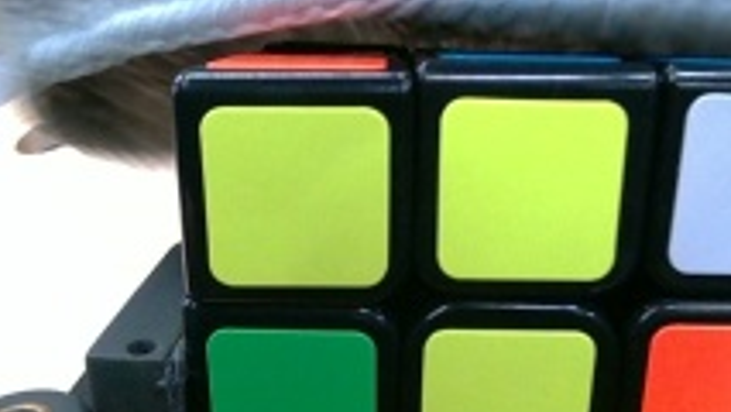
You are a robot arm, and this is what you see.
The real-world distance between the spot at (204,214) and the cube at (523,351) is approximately 3.4 centimeters.
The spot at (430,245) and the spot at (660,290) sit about 2.3 centimeters from each other.
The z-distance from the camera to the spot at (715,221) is 6.8 centimeters.
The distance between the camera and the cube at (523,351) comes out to 7.2 centimeters.
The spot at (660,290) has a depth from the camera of 7.1 centimeters.
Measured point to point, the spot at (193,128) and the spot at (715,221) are 4.9 centimeters apart.
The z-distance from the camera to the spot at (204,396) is 7.5 centimeters.
